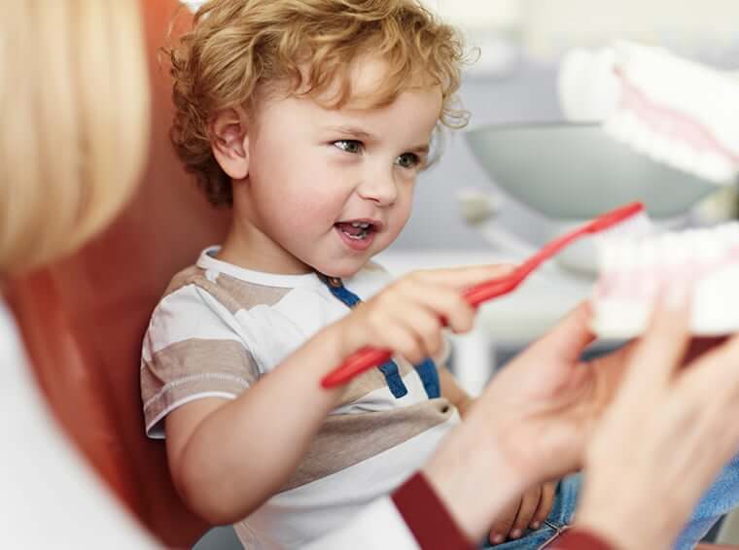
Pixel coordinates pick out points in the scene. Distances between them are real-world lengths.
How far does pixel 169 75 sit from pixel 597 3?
146 cm

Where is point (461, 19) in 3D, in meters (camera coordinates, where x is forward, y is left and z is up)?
(2.06, -0.18, 0.51)

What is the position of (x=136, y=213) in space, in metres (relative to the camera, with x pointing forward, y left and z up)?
(0.82, 0.19, 0.05)

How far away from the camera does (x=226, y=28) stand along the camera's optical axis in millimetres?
915

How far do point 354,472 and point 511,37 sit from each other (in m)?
1.54

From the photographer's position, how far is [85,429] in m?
0.69

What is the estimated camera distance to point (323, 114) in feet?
2.86

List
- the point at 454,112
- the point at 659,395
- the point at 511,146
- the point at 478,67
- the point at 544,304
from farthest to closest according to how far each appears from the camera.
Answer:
the point at 478,67
the point at 544,304
the point at 511,146
the point at 454,112
the point at 659,395

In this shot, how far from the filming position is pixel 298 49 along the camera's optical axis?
0.88 meters

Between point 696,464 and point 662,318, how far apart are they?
0.08 meters

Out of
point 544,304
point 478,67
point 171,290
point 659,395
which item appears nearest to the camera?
point 659,395

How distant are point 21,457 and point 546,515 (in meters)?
0.57

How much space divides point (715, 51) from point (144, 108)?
1960 millimetres

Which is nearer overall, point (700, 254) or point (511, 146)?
point (700, 254)

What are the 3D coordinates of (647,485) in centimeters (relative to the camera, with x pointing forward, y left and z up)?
(50, -13, -10)

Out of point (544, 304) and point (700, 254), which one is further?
point (544, 304)

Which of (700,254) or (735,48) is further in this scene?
(735,48)

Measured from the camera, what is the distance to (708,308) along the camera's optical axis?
1.81 feet

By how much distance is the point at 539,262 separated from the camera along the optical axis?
0.59 metres

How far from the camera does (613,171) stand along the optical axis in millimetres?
1320

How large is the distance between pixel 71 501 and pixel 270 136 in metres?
0.50

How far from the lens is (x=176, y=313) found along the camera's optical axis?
0.81 m

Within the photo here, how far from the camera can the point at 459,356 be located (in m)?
1.70
